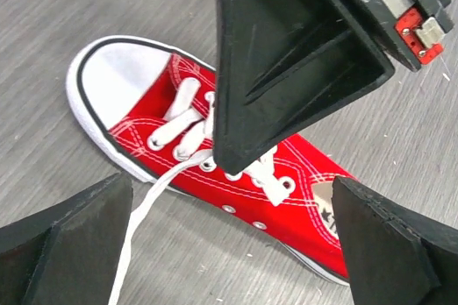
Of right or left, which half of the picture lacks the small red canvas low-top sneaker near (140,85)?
Right.
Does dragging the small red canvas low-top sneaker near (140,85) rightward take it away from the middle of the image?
No.
